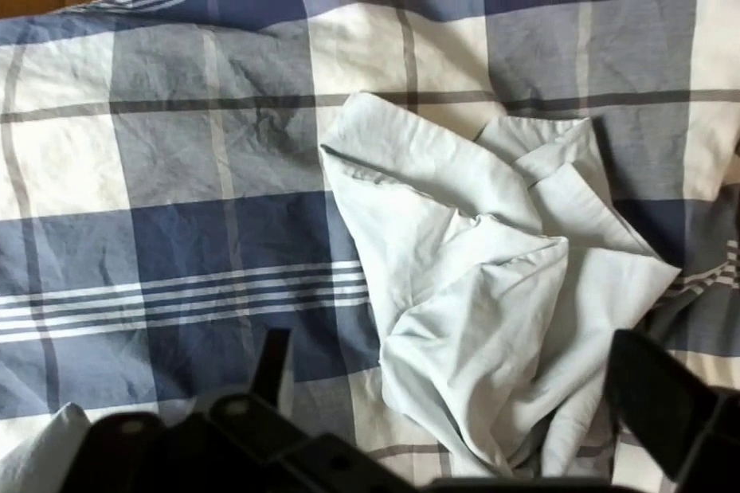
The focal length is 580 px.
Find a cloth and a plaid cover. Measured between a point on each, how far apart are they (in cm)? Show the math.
Cloth: at (510, 269), depth ~ 42.9 cm
Plaid cover: at (82, 224), depth ~ 46.2 cm
Difference across the image ~ 33.1 cm
Depth difference = 46.2 - 42.9 = 3.3 cm
Total distance = sqrt(difference across the image**2 + depth difference**2) = sqrt(33.1**2 + 3.3**2) = 33.3 cm
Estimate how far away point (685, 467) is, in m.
0.09
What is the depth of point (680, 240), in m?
0.46
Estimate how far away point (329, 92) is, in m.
0.46
